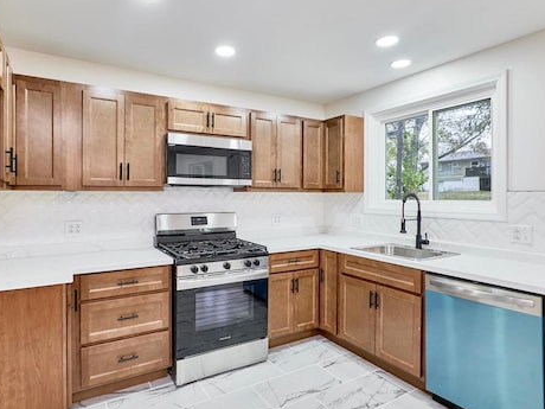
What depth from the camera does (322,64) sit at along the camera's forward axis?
282cm

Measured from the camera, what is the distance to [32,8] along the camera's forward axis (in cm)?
186

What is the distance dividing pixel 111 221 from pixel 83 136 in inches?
29.4

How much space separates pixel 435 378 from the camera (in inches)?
89.8

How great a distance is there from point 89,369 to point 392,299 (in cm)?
215

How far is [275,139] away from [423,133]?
4.52 ft

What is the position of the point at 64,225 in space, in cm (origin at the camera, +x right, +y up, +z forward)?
(-167, -17, 260)

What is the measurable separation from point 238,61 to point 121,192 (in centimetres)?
148

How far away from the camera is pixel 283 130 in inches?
134

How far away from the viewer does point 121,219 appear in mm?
2826

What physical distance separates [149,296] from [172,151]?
45.1 inches

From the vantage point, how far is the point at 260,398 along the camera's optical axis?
2298 millimetres

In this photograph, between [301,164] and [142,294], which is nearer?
[142,294]

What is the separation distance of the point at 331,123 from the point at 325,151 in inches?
11.5

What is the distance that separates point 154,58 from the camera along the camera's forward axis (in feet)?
8.56

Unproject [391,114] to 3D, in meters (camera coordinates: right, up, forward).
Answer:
(1.17, 0.90, 3.41)

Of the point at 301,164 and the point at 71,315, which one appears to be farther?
the point at 301,164

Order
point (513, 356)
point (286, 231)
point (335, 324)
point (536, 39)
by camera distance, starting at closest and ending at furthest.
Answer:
point (513, 356) < point (536, 39) < point (335, 324) < point (286, 231)

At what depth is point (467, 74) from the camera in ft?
8.89

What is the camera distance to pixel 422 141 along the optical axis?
322cm

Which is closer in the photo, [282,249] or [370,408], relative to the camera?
[370,408]

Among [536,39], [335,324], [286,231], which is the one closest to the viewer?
[536,39]

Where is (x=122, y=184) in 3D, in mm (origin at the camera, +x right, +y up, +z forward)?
(-1172, 158, 2553)
